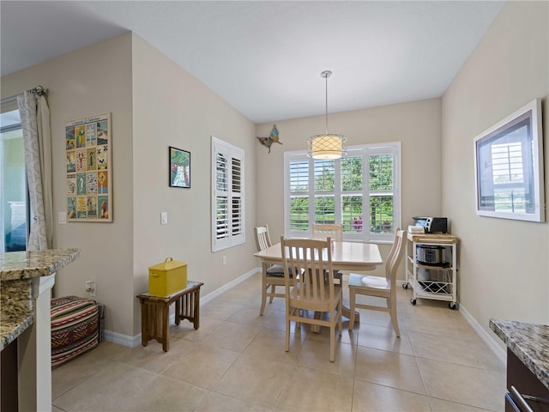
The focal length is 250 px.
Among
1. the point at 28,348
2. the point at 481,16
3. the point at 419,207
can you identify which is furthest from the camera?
the point at 419,207

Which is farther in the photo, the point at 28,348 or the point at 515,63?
the point at 515,63

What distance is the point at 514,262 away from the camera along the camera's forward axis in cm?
185

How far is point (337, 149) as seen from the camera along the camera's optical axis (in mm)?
2730

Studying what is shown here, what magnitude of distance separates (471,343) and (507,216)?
3.95 ft

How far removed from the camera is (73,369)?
1.88 m

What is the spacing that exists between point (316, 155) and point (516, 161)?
1.65m

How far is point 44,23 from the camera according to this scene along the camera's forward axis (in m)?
2.07

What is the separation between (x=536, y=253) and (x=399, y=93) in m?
2.64

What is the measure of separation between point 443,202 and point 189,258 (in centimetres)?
353

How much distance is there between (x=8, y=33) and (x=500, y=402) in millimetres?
4670

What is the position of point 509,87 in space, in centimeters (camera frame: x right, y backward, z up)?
(179, -190, 91)

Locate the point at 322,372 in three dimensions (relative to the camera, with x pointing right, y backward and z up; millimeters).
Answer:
(362, -1863, -1241)

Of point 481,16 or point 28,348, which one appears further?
point 481,16

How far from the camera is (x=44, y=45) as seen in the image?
235 cm

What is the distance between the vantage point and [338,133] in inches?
165

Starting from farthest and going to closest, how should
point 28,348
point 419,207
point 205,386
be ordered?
point 419,207
point 205,386
point 28,348

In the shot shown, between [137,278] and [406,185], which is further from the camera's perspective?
[406,185]

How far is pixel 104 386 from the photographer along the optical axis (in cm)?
171

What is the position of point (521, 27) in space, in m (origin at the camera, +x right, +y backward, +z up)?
(1.72, -1.74, 1.25)

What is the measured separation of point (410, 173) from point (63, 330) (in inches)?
172

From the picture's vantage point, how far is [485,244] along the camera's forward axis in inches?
90.3

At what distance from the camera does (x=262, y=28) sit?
85.7 inches
